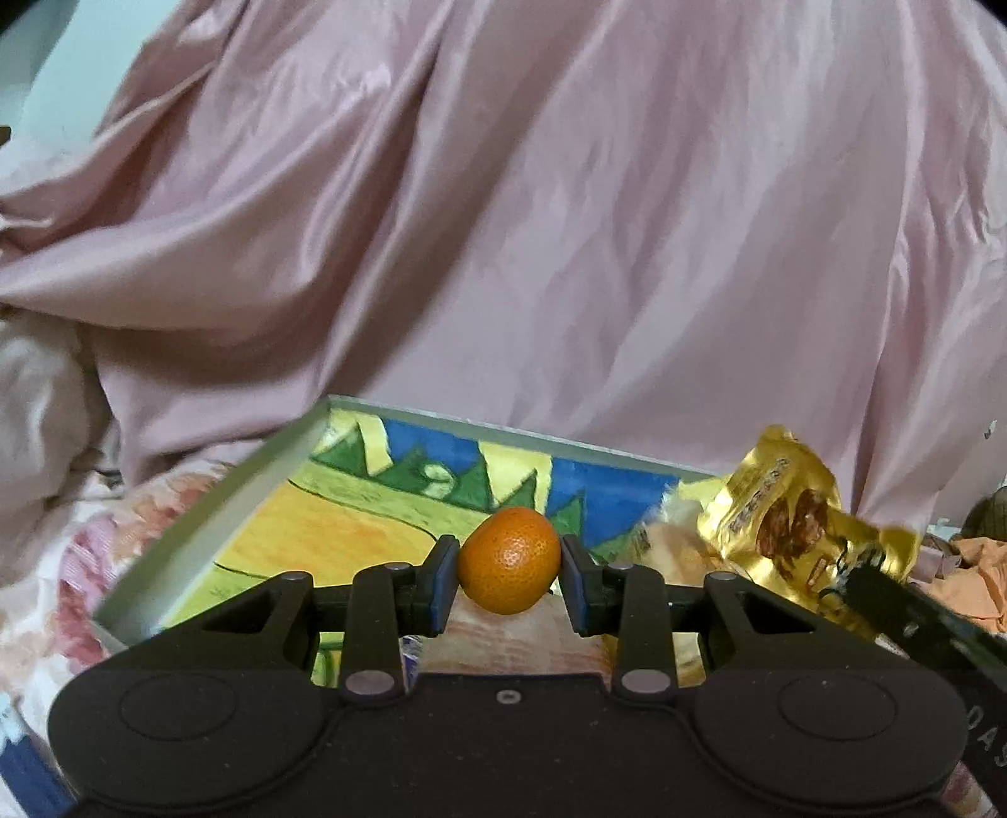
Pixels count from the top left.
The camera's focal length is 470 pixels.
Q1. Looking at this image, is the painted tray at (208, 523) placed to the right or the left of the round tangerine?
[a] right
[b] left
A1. b

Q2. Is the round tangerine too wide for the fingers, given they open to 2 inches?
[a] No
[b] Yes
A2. a

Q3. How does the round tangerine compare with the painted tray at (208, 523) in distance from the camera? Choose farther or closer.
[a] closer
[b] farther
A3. a

